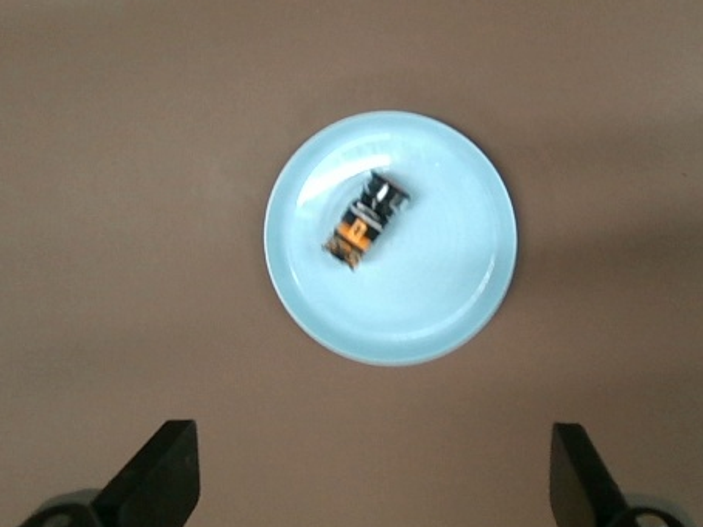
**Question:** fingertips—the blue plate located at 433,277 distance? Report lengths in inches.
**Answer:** about 11.5 inches

